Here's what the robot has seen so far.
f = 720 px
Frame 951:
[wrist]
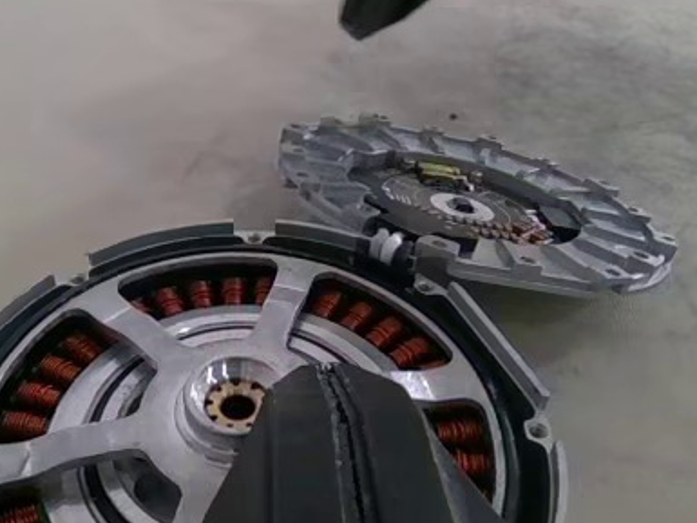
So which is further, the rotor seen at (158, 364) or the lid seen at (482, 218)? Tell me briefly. The farther one is the lid.
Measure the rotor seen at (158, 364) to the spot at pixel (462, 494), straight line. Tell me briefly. Around 6.6 cm, point to point.
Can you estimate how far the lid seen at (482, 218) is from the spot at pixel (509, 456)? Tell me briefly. Around 7.7 cm.
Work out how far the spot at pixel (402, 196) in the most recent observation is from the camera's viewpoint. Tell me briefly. Close to 18.2 cm.
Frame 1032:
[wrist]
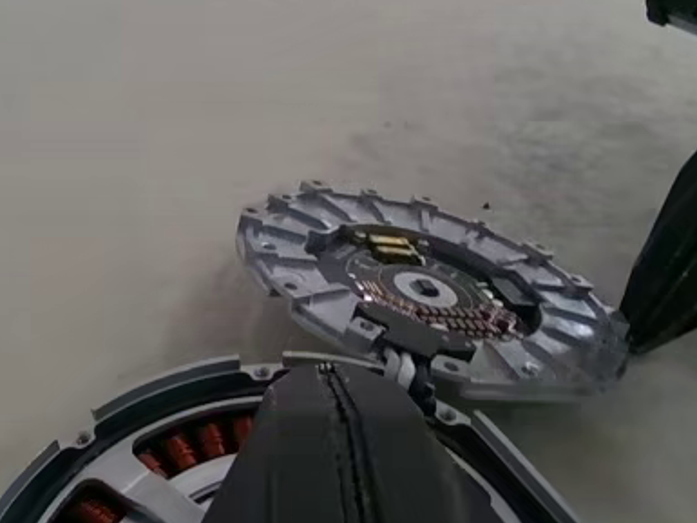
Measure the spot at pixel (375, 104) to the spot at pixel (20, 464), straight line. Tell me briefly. Looks like 20.0 cm.
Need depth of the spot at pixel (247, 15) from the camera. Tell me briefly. Its depth is about 35.0 cm.
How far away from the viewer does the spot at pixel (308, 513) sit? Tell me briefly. I'd say 6.2 cm.
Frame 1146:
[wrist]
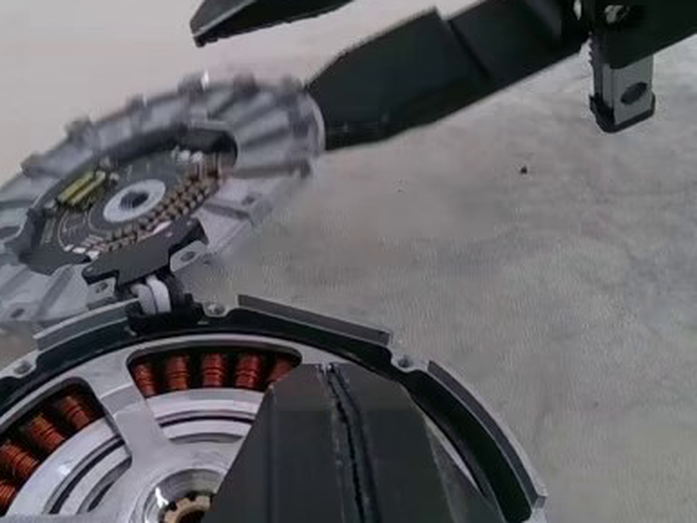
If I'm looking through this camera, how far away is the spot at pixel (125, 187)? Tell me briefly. Estimated at 17.5 cm.
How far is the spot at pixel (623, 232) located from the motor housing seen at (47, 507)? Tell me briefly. Estimated: 15.2 cm.
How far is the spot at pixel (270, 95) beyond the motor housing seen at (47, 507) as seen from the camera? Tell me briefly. Roughly 6.9 cm farther from the camera.
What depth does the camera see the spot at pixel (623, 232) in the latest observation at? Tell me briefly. It's roughly 19.1 cm from the lens.
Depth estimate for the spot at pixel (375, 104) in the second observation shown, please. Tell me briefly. Depth: 29.1 cm.
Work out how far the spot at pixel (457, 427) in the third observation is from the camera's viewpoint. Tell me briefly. I'd estimate 12.3 cm.
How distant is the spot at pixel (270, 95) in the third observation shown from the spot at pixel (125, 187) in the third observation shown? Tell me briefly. Somewhere around 4.2 cm.
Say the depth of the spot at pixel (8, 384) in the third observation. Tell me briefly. Somewhere near 12.3 cm.
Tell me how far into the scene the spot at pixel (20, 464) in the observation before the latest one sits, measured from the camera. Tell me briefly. About 14.0 cm.
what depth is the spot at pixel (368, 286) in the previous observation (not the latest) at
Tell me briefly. Roughly 16.3 cm.
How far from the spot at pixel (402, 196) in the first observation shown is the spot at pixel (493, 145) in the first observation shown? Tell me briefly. I'd say 4.6 cm.
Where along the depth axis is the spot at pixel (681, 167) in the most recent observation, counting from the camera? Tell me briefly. 21.1 cm, roughly.
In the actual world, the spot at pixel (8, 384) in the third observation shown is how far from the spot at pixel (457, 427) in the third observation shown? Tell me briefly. Roughly 8.1 cm in a straight line.
